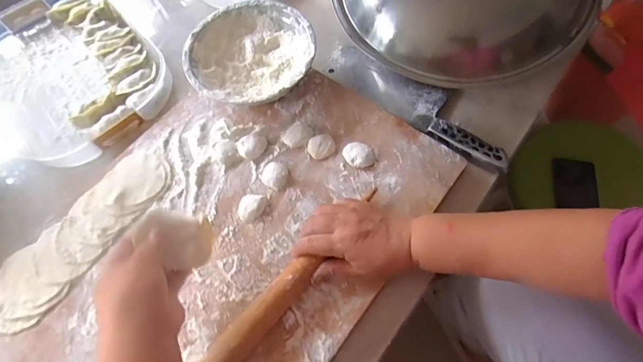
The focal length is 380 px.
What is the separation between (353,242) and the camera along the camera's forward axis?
0.372 meters

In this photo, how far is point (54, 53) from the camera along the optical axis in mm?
614

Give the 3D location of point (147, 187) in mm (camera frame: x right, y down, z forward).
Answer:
(-206, 6, 483)

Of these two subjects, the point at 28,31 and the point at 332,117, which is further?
the point at 28,31

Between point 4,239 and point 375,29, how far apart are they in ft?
1.725

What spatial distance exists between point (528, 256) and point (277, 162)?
295 mm

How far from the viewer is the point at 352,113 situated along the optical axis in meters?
0.491

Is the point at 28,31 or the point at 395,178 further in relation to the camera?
the point at 28,31

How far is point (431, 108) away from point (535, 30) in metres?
0.152

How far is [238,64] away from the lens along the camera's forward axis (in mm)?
520

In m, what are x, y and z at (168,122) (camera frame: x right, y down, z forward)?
(-0.197, -0.077, 0.522)

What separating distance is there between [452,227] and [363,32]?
0.252 m

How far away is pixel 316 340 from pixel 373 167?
20.1cm

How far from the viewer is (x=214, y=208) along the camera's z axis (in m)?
0.464

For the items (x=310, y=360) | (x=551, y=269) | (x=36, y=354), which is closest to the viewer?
(x=551, y=269)

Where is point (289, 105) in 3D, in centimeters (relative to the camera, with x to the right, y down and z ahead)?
(-4.0, -10.1, 50.9)

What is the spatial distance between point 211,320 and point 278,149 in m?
0.205

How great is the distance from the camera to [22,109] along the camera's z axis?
0.583 metres

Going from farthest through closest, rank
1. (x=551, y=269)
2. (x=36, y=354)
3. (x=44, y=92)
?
1. (x=44, y=92)
2. (x=36, y=354)
3. (x=551, y=269)

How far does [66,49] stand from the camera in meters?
0.617

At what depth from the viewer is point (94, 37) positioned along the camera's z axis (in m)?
0.595

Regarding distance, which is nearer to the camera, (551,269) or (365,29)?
(551,269)

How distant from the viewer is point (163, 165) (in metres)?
0.492
